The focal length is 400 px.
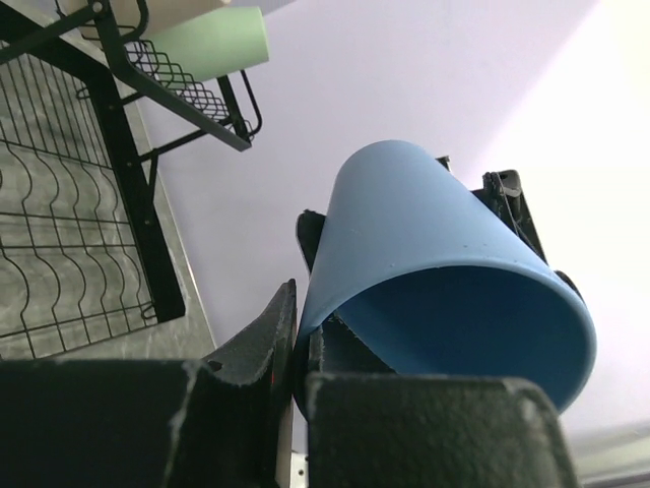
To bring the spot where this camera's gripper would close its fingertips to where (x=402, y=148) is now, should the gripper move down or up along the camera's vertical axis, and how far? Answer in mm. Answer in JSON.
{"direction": "up", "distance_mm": 64}

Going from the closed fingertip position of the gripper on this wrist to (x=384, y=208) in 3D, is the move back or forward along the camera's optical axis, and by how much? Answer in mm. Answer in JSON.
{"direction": "back", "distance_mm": 22}

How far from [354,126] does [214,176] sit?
0.304m

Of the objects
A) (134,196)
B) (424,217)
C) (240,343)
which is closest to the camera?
(240,343)

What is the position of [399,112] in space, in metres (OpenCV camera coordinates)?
(0.144, -0.254, 0.750)

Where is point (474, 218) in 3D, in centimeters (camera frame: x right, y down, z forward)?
(4.5, -0.8, 11.8)

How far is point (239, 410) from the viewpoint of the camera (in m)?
0.047

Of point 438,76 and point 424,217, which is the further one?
point 438,76

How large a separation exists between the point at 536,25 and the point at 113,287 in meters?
0.830

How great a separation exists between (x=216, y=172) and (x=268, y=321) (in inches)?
30.13

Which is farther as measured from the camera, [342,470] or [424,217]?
[424,217]

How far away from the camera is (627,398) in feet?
2.306

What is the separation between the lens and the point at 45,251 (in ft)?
1.545

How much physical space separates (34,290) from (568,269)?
2.691 ft

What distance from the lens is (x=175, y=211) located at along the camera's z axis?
841 mm

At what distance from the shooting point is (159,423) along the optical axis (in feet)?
0.102

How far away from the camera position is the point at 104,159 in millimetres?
627

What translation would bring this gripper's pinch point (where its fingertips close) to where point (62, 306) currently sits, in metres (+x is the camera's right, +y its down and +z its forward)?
(-0.304, 0.053, 0.318)

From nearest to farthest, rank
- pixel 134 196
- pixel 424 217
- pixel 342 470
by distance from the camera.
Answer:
pixel 342 470
pixel 424 217
pixel 134 196

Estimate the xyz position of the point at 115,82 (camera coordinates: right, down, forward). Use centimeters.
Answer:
(-32.7, -25.7, 61.8)

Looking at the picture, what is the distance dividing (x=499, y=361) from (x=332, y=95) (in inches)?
28.21

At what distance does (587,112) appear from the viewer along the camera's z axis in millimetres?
698

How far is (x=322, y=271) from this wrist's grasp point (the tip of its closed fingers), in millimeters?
35

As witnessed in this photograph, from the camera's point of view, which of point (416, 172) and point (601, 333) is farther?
point (601, 333)

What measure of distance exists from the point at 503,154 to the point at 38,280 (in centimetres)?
73.9

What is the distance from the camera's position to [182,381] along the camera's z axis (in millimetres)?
33

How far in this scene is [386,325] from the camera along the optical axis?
0.570ft
